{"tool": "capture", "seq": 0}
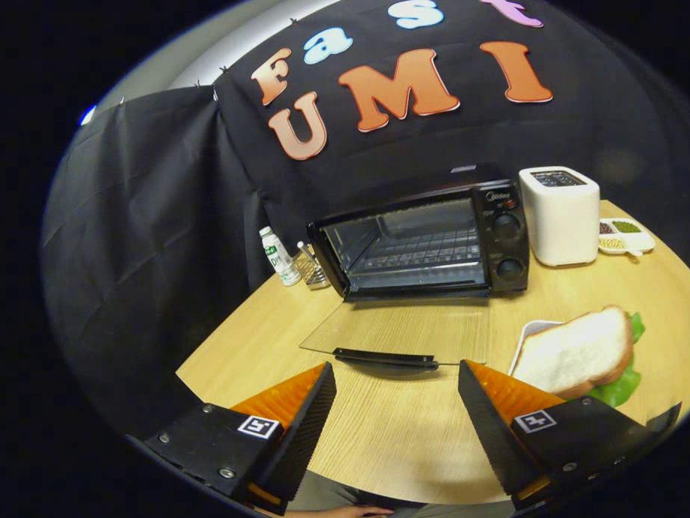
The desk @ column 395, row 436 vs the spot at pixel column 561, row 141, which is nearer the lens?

the desk @ column 395, row 436

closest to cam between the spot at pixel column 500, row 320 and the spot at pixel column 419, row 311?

the spot at pixel column 500, row 320

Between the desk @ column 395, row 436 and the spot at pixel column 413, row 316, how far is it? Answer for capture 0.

21.0 cm

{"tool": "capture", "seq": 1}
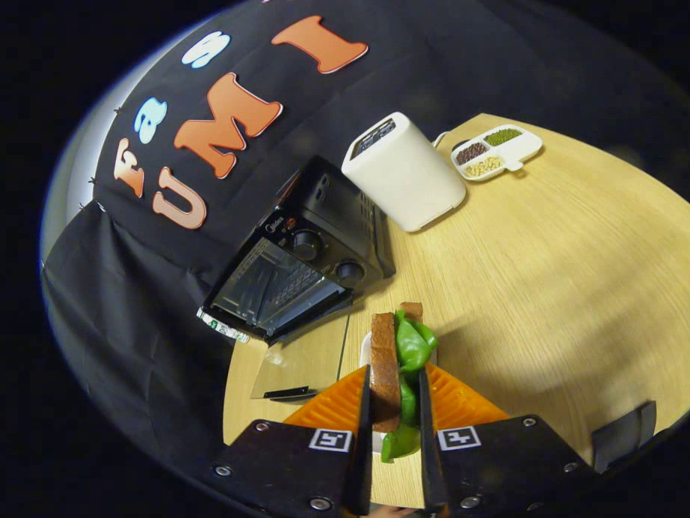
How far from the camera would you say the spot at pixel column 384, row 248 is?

38.4 cm

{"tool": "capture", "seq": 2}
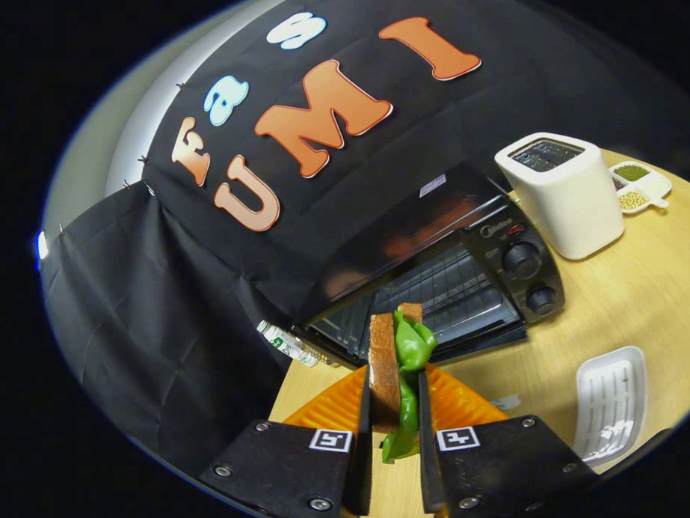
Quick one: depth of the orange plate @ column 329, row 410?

8.7 cm

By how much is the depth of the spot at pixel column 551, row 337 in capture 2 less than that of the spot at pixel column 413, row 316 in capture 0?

16.2 cm

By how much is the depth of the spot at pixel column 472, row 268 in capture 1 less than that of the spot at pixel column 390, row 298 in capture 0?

14.4 cm

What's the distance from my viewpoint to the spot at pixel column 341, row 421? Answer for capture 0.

24.8 cm

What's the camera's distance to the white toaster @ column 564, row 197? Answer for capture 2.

18.2 cm

